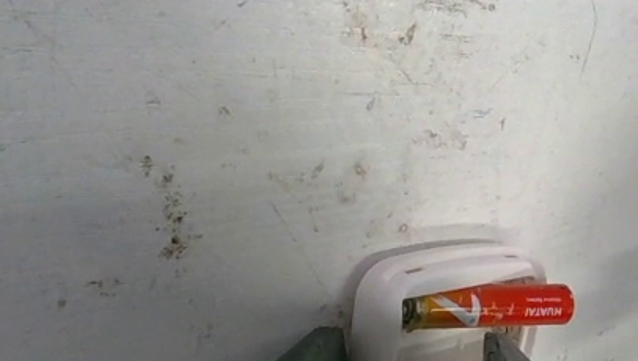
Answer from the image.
Question: depth of the red battery seen at x=489, y=306
(in mm) Number only.
Answer: 150

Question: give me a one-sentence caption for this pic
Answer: A cylindrical battery rests across a white plastic object on a scuffed, pale surface.

Question: Let me know the depth of the point at x=365, y=134. (in mm) Number only.
Answer: 144

Question: Need the closer of the point at x=230, y=91 and the point at x=604, y=225 to the camera.
Answer: point at x=230, y=91

Question: What depth does the camera see the point at x=112, y=8 at (mm)? Number only.
Answer: 112

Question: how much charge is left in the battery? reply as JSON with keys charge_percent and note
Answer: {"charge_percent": null, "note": "can't tell remaining charge from a photo"}

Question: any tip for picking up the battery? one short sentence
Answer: Grip it gently around the middle of its body, and avoid bridging both end terminals with bare metal.

